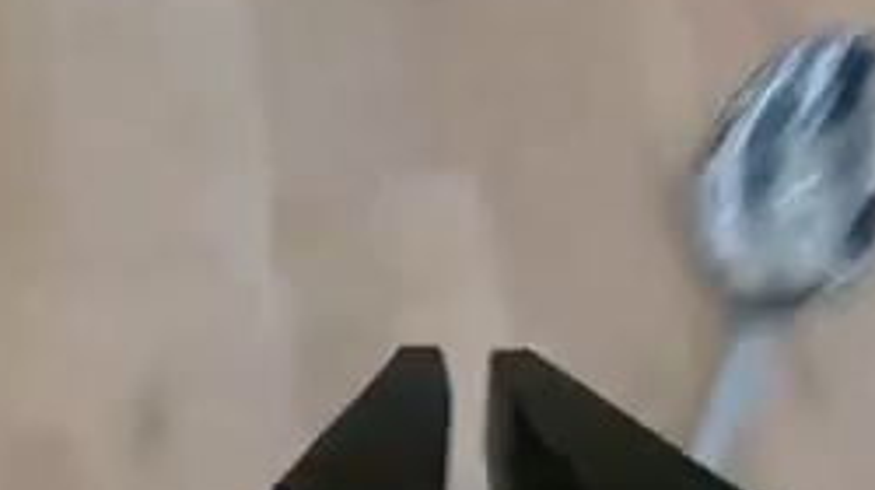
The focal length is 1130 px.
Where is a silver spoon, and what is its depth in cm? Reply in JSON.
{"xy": [803, 166], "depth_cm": 22.7}
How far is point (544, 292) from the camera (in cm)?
22.9
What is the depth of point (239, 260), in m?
0.23
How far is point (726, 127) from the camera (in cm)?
24.2
